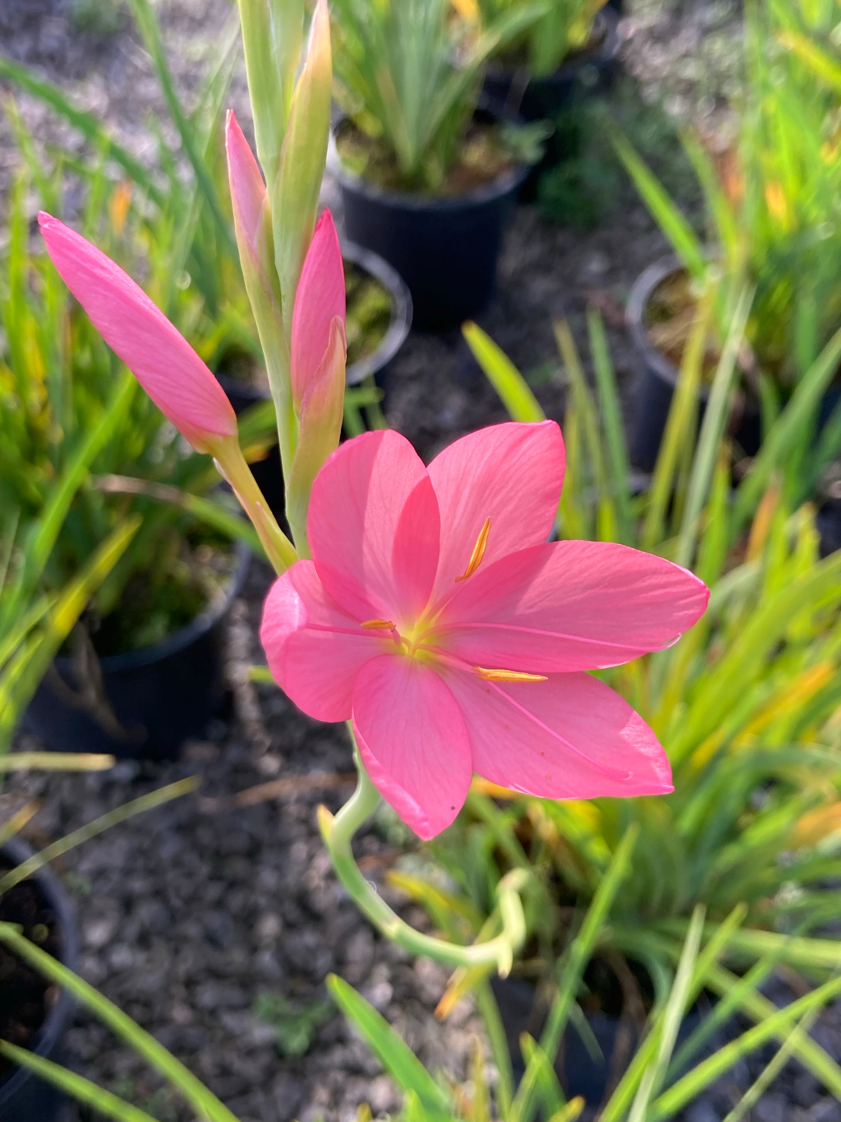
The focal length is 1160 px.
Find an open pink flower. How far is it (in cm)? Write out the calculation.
Position in the image: (470, 626)
Opposite edges: (312, 502), (668, 774)
Size in pixels = √((668 - 312)² + (774 - 502)²) = 448 px
Real size ≈ 5.7 cm
Distance from the camera = focal length × real size / size in pixels = 1160 × 5.7 / 448 = 14.8 cm
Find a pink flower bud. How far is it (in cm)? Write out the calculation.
Position in the image: (141, 339)
Opposite edges: (40, 213), (224, 438)
Size in pixels = √((224 - 40)² + (438 - 213)²) = 291 px
Real size ≈ 3.5 cm
Distance from the camera = focal length × real size / size in pixels = 1160 × 3.5 / 291 = 14.0 cm
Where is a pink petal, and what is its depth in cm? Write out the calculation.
Position in the image: (570, 607)
Opposite edges: (438, 625), (709, 591)
Size in pixels = √((709 - 438)² + (625 - 591)²) = 273 px
Real size ≈ 3.5 cm
Distance from the camera = focal length × real size / size in pixels = 1160 × 3.5 / 273 = 14.9 cm
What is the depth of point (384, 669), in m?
0.15
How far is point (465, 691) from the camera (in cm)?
15.5
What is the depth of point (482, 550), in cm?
15.1
